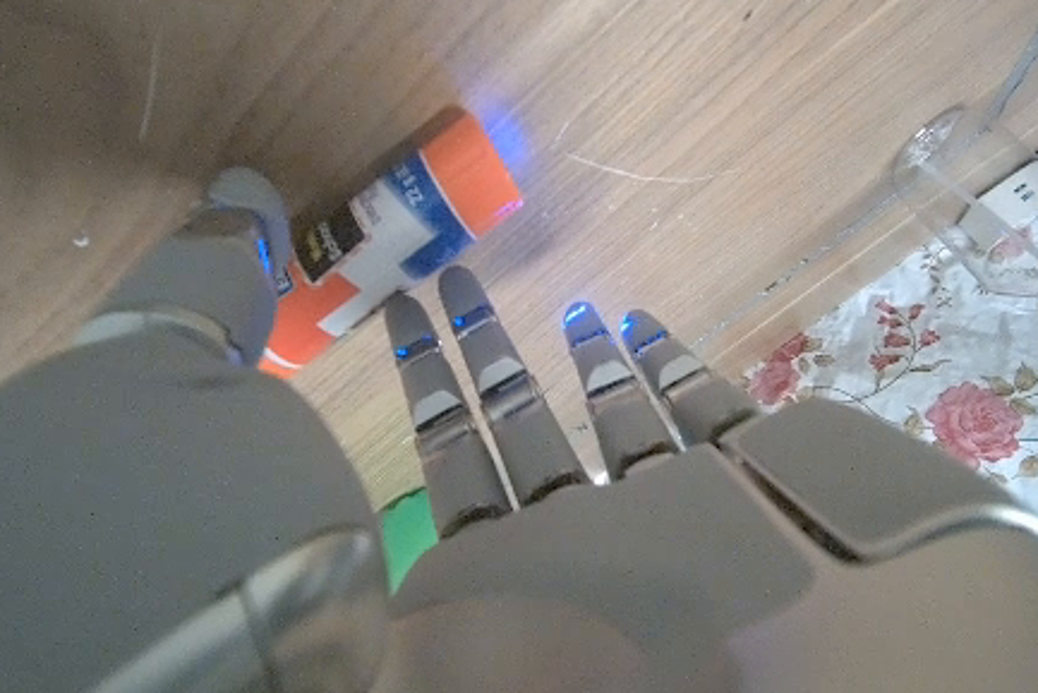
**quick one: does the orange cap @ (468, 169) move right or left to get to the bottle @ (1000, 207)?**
right

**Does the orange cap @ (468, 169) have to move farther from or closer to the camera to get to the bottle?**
farther

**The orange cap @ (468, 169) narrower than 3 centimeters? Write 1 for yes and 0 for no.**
1

